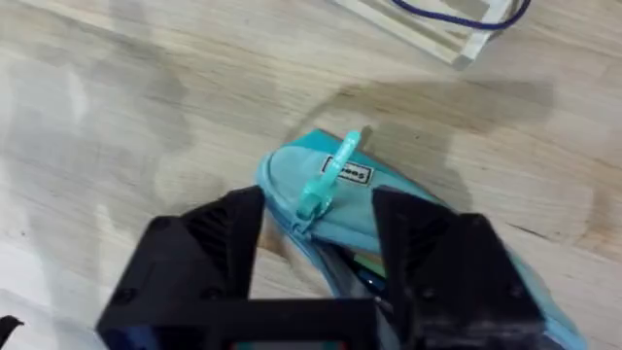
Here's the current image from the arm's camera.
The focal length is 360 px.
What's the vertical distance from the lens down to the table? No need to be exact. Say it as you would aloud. Eleven inches.
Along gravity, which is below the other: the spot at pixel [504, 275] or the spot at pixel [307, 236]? The spot at pixel [307, 236].
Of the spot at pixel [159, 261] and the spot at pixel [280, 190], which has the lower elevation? The spot at pixel [280, 190].
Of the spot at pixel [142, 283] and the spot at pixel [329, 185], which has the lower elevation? The spot at pixel [329, 185].
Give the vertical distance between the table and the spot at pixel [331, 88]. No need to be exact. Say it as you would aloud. Zero inches.
